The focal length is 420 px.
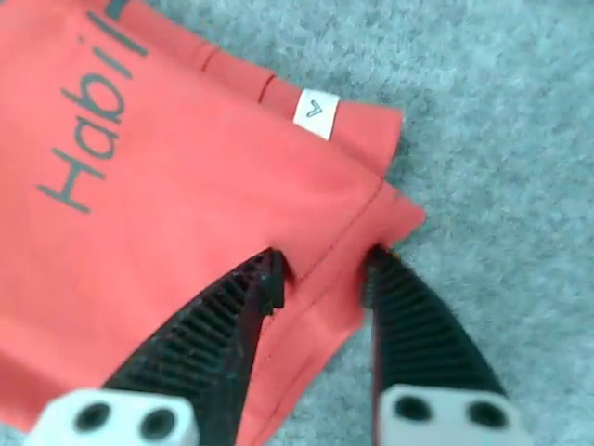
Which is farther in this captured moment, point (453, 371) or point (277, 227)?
point (277, 227)

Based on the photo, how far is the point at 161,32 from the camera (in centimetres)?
12.4

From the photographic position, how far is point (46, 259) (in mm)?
153

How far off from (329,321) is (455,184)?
64 mm

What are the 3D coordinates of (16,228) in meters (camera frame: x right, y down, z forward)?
(-0.097, 0.004, 0.149)

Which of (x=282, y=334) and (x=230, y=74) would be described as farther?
(x=282, y=334)

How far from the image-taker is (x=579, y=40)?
0.414 ft

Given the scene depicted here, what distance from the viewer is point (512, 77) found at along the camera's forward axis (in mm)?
130

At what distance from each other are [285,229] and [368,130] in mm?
41

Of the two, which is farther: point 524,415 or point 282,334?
point 524,415

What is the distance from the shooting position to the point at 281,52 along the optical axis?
129mm

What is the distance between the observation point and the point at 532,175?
0.142 m

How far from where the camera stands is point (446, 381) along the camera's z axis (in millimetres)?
82

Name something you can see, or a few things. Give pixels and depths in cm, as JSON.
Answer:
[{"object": "small white tag", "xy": [316, 113], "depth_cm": 12.4}]

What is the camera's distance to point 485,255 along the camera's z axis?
153mm

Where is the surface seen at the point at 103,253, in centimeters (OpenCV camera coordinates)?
(-6.7, 1.3, 15.0)

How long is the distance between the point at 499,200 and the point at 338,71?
0.071m
